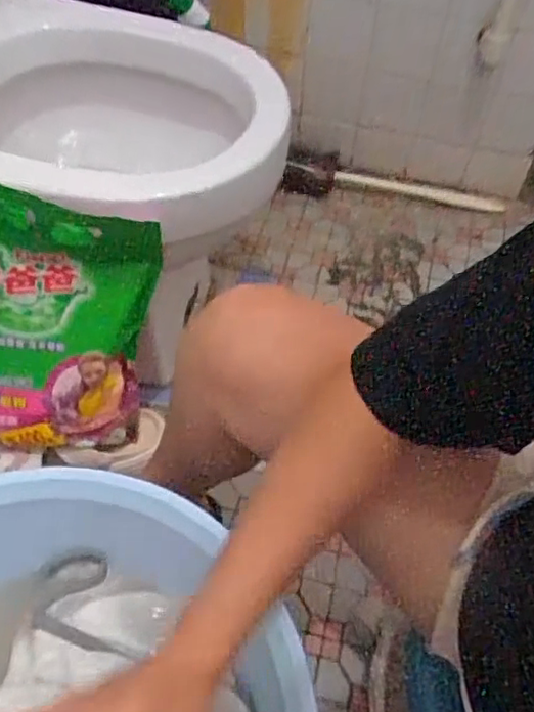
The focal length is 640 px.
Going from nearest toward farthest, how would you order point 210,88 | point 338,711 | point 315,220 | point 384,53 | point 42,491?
point 42,491 < point 338,711 < point 210,88 < point 384,53 < point 315,220

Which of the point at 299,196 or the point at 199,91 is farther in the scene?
the point at 299,196

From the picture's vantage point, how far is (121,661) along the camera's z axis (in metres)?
0.513

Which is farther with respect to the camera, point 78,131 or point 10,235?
point 78,131

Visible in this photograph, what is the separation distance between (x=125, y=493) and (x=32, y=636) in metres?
0.141

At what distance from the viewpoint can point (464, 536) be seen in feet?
1.554

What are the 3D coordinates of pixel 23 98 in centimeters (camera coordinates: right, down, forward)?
(-30.7, -32.4, 81.4)

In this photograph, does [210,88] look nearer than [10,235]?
No

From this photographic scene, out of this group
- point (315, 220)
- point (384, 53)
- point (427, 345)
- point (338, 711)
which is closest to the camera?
point (427, 345)

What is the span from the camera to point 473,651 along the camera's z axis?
41.8 centimetres

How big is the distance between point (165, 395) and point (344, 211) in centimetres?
49.0

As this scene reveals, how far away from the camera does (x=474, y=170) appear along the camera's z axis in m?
1.221

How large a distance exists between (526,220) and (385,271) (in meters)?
0.286

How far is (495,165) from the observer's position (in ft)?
3.962

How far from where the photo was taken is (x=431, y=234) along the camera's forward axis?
1161 millimetres

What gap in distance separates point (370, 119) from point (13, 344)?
765 mm

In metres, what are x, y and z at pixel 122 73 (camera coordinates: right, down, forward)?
(-0.183, -0.359, 0.816)

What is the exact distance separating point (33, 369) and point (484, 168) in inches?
36.03

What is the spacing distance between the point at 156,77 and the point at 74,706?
69.2 centimetres

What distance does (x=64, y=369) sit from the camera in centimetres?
73.5

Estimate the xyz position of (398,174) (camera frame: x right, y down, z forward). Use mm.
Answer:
(263, -363, 1273)

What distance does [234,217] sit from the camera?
2.192 ft

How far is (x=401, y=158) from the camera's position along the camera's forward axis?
1245 millimetres
